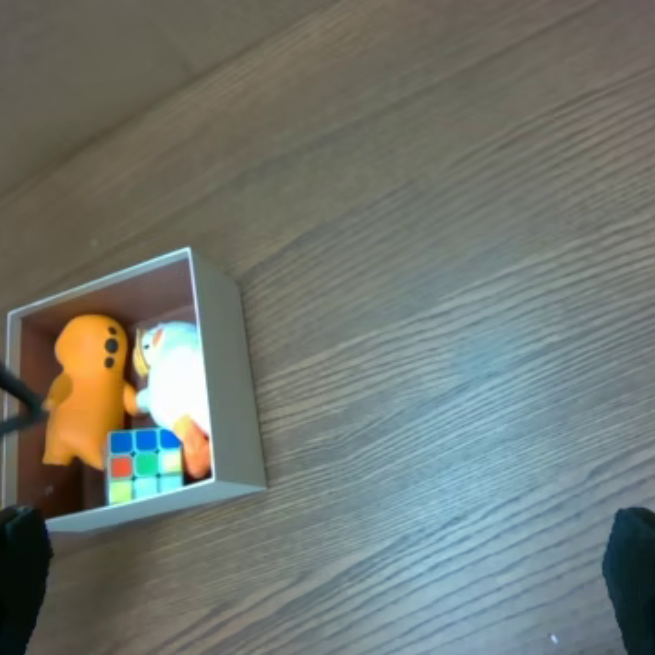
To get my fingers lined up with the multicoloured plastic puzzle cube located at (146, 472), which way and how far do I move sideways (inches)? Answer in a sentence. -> Taken left-right from the claw, the multicoloured plastic puzzle cube located at (146, 472) is located 5.4 inches to the left.
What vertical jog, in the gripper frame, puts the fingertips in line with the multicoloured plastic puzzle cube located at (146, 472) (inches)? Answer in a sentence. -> The up/down move of the end effector in its own frame that lines it up with the multicoloured plastic puzzle cube located at (146, 472) is 9.1 inches down.
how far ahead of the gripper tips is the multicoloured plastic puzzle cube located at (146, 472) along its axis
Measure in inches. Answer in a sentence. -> The axial distance from the jaws to the multicoloured plastic puzzle cube located at (146, 472) is 12.1 inches.
